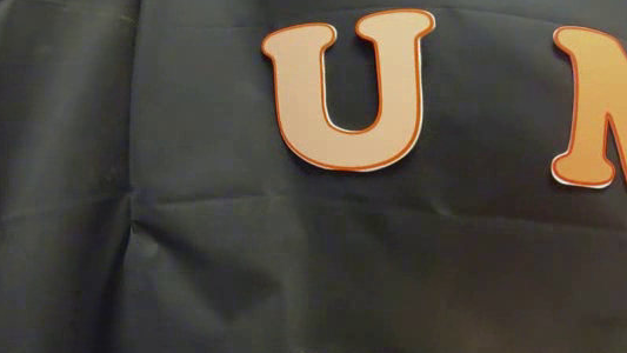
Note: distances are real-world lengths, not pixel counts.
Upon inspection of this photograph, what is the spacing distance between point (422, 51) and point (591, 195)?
0.391m

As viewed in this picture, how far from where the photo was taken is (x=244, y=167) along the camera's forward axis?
694 millimetres

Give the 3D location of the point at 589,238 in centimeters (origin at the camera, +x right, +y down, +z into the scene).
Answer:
(47.3, 9.3, 51.2)

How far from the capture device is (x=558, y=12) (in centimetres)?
49.0

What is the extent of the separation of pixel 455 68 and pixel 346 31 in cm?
21.1

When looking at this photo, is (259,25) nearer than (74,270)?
No

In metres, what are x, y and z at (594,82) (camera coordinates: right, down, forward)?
(0.447, -0.205, 0.476)

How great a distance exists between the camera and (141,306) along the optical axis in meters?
0.645

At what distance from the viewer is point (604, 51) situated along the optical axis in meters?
0.459

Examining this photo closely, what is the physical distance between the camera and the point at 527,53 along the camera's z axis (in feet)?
1.696

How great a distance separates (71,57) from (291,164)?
47.5 cm

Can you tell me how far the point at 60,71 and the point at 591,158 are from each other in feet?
2.909

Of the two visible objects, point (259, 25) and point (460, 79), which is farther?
point (259, 25)

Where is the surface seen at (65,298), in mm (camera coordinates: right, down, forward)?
(-406, 197, 482)

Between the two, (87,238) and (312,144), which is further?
(312,144)

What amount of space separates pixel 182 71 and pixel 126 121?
15.4 centimetres

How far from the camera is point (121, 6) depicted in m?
0.634

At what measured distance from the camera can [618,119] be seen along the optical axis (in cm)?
46.5

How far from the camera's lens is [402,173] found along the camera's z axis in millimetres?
627

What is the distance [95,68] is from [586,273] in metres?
0.976

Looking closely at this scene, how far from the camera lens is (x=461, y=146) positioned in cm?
58.3
